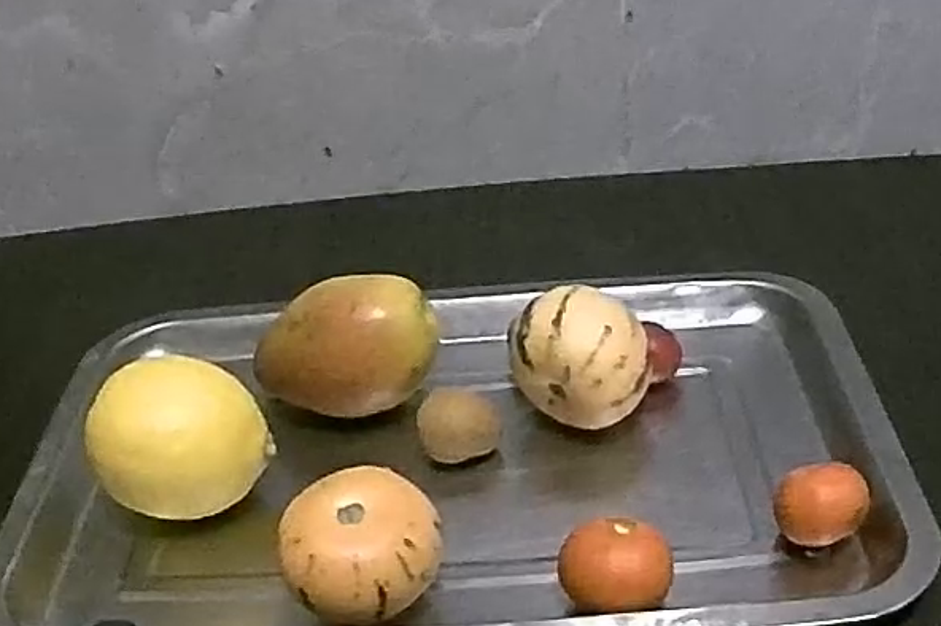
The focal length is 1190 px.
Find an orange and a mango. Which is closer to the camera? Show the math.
Orange: at (615, 561), depth: about 32.1 cm
Mango: at (345, 343), depth: about 40.4 cm
Depths: 32.1 < 40.4
Answer: orange
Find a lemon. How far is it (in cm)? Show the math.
Position in the image: (175, 439)
Edges: (97, 390), (254, 490)
Apparent size = sqrt((254 - 97)^2 + (490 - 390)^2) = 186 px
Real size: about 6.1 cm
Distance from the camera = focal length * real size / apparent size = 1190 * 6.1 / 186 = 39.0 cm
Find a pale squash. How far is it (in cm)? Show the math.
Position in the image: (361, 542)
Edges: (299, 597), (423, 494)
Apparent size = sqrt((423 - 299)^2 + (597 - 494)^2) = 161 px
Real size: about 4.5 cm
Distance from the camera = focal length * real size / apparent size = 1190 * 4.5 / 161 = 33.3 cm
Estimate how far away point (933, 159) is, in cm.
56.9
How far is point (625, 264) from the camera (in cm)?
52.0
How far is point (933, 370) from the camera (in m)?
0.463
